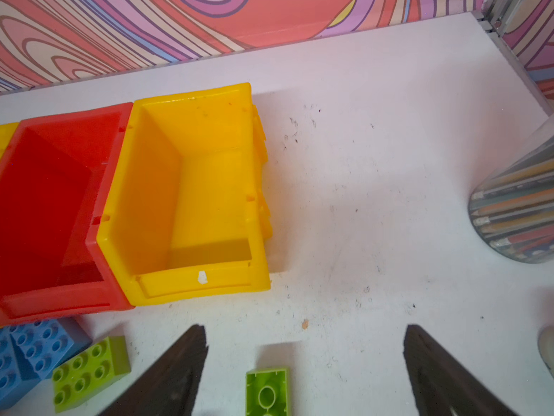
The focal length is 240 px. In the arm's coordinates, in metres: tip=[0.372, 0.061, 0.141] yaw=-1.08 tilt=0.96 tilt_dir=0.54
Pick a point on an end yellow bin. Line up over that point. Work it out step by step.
End yellow bin: pixel (195, 285)
Going straight down, the gripper lands at: (317, 340)
Error right in the image ≈ -0.103 m
Error up in the image ≈ 0.038 m
Image right, in the arm's axes = (cos(yaw), sin(yaw)) = (cos(-1.08), sin(-1.08)) = (0.471, -0.882)
Image up, in the arm's axes = (-sin(yaw), cos(yaw)) = (0.882, 0.471)
Move = error right × image right + error up × image up = -0.103 × (0.471, -0.882) + 0.038 × (0.882, 0.471) = (-0.015, 0.109) m
Goal = tip + move = (0.372, 0.061) + (-0.015, 0.109) = (0.357, 0.170) m
Length of the move = √((-0.015)² + 0.109²) = 0.110 m
Lined up already (within 0.02 m)? 0.110 ≥ 0.02, so no
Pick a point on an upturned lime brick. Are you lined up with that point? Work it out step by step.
Upturned lime brick: pixel (267, 390)
Going straight down, the gripper lands at: (317, 340)
Error right in the image ≈ -0.040 m
Error up in the image ≈ -0.033 m
Image right, in the arm's axes = (cos(yaw), sin(yaw)) = (cos(-1.08), sin(-1.08)) = (0.471, -0.882)
Image up, in the arm's axes = (-sin(yaw), cos(yaw)) = (0.882, 0.471)
Move = error right × image right + error up × image up = -0.040 × (0.471, -0.882) + (-0.033) × (0.882, 0.471) = (-0.048, 0.020) m
Goal = tip + move = (0.372, 0.061) + (-0.048, 0.020) = (0.324, 0.081) m
Length of the move = √((-0.048)² + 0.020²) = 0.052 m
Lined up (within 0.02 m)? 0.052 ≥ 0.02, so no
